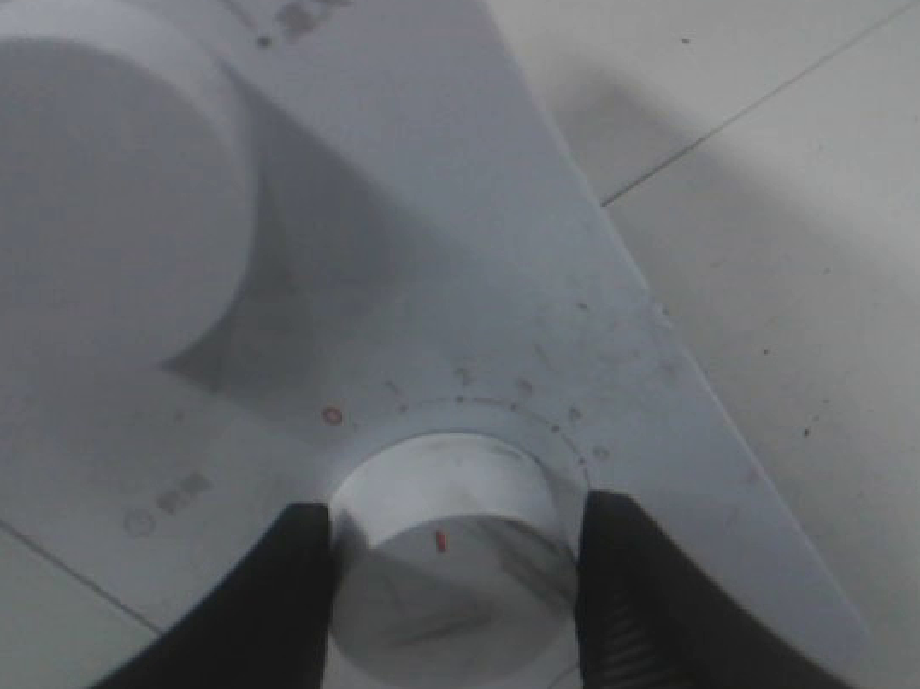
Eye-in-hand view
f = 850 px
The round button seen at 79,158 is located 7.1 cm from the end effector's fingertips.
